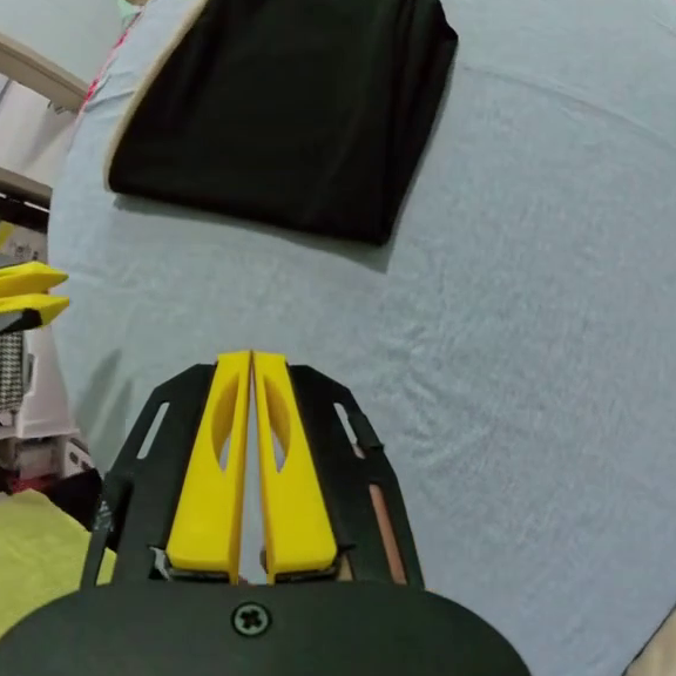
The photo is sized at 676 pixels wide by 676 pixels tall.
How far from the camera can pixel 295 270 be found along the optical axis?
0.861ft

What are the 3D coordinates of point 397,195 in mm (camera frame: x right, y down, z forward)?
(49, -109, 244)

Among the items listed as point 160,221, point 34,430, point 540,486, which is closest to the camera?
point 540,486

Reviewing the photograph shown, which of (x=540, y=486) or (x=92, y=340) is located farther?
(x=92, y=340)

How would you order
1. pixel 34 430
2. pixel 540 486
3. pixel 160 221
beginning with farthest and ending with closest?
pixel 34 430 → pixel 160 221 → pixel 540 486

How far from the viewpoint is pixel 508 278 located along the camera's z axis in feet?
0.753

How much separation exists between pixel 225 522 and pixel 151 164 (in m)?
0.358

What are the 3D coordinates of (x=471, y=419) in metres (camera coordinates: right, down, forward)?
(0.098, 0.056, 0.226)

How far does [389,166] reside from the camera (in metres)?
0.236

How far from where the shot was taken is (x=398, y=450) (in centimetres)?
23.4

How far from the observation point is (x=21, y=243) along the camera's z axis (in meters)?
1.027

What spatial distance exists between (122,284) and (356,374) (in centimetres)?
26.6

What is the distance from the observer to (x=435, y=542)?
220 millimetres

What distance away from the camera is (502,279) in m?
0.230

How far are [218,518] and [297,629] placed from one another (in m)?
0.029

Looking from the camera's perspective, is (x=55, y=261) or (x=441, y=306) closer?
(x=441, y=306)

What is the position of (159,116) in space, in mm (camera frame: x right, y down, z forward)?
(-180, -253, 280)

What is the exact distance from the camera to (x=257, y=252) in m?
0.270

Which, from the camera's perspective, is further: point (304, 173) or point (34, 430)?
point (34, 430)

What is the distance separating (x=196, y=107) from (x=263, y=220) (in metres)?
0.174

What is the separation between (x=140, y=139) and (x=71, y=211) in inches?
6.77

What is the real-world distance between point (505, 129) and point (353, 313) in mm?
209

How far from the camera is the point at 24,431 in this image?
2.722 feet
